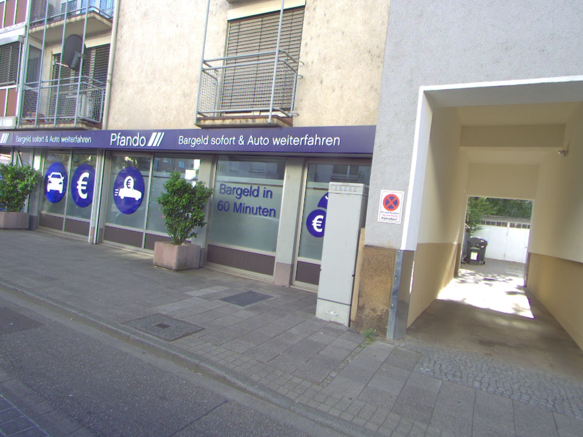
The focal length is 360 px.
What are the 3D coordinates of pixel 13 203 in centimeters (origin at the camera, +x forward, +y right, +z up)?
(1079, -824, 44)

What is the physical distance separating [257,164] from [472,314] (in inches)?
226

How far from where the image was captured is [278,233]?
23.1 ft

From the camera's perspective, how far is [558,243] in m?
7.65

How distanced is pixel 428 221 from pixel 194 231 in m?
4.93

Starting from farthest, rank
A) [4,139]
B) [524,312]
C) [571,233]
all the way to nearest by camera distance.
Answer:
[4,139]
[524,312]
[571,233]

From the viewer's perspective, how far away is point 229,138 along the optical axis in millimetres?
7140

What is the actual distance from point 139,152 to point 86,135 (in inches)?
64.1

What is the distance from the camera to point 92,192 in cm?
1015

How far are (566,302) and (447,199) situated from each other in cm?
290

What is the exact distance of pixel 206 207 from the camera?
26.1 ft

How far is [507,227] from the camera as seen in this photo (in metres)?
25.9

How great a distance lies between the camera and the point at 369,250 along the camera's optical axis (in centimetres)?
468

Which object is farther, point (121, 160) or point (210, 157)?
point (121, 160)

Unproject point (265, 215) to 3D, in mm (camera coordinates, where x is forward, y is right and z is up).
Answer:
(7245, -526, 57)

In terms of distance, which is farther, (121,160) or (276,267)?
(121,160)

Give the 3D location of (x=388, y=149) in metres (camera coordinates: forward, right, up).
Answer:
(4.66, 1.26, 0.85)

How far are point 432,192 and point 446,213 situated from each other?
2409 millimetres

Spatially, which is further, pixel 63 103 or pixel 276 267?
pixel 63 103

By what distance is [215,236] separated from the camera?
810 centimetres

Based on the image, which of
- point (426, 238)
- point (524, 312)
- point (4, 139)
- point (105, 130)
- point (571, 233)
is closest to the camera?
point (426, 238)

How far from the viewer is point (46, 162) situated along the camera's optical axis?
447 inches

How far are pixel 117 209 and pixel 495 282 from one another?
41.9 ft
